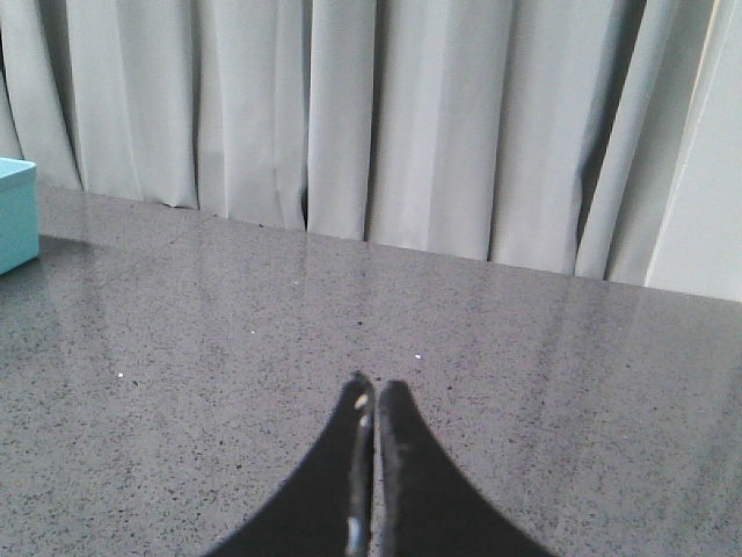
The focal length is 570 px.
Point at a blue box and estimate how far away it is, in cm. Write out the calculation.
Location: (19, 215)
Edge pixels: (19, 160), (19, 263)
Size in the image = 263 - 160 = 103 px
Physical size ≈ 10.8 cm
Distance from the camera = focal length * physical size / size in the image = 570 * 10.8 / 103 = 59.8 cm
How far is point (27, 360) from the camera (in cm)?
46.6
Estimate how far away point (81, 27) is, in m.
0.73
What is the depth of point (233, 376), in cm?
47.0
